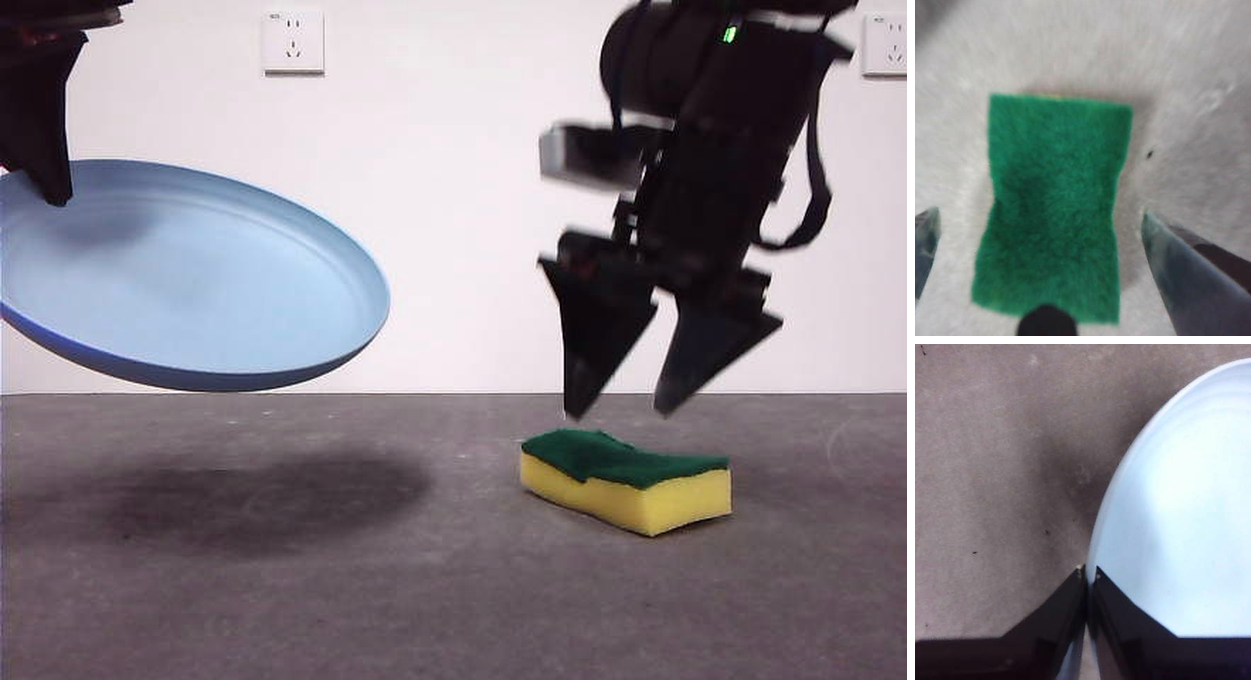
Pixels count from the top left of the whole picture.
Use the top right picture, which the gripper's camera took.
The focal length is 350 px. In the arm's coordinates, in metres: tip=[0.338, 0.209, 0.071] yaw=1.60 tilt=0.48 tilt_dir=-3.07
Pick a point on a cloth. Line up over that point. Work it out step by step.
Cloth: pixel (1055, 223)
Going straight down, the gripper lands at: (1041, 211)
Gap right in the image ≈ 0.007 m
Gap up in the image ≈ -0.005 m
Image right, in the arm's axes = (cos(yaw), sin(yaw)) = (cos(1.60), sin(1.60)) = (-0.029, 1.000)
Image up, in the arm's axes = (-sin(yaw), cos(yaw)) = (-1.000, -0.029)
Move = gap right · image right + gap up · image up = 0.007 · (-0.029, 1.000) + (-0.005) · (-1.000, -0.029) = (0.005, 0.007) m
Goal = tip + move = (0.338, 0.209) + (0.005, 0.007) = (0.343, 0.216) m
Length of the move = √(0.005² + 0.007²) = 0.009 m
Lined up already (within 0.02 m)? 0.009 < 0.02, so yes
